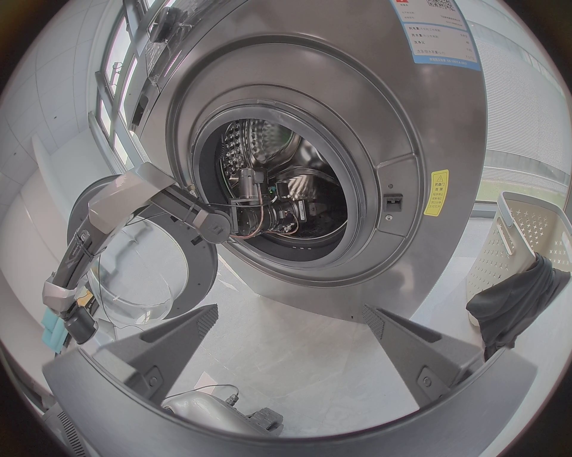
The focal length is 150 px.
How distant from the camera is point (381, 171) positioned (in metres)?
0.141

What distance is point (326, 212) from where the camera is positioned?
410 mm

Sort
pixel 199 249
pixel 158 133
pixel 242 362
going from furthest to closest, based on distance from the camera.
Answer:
pixel 242 362, pixel 199 249, pixel 158 133

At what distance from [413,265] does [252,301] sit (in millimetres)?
647

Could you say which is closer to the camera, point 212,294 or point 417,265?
point 417,265

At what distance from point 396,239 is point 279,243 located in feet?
0.899

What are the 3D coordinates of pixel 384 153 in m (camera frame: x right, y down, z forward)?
(0.096, -0.073, 0.127)

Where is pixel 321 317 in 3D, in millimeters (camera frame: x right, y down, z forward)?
(127, 324, 508)

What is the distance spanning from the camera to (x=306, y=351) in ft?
1.418

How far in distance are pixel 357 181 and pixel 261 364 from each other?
62.5 centimetres

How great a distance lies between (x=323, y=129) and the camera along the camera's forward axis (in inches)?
5.40

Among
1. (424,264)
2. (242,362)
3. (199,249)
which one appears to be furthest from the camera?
(242,362)

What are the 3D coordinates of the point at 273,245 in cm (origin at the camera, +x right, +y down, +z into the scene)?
(-3.3, 4.3, 39.5)

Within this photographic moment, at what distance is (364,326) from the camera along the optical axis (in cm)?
42.9

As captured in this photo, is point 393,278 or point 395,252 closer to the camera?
point 395,252

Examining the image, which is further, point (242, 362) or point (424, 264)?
point (242, 362)

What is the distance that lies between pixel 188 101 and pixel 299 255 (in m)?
0.356

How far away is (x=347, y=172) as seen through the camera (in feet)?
0.513

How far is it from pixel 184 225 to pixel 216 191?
0.367 feet

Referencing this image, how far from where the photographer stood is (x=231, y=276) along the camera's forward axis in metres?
0.828

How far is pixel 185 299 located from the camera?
39.8 centimetres

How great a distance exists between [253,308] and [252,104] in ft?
2.297

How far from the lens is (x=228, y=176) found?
1.215ft
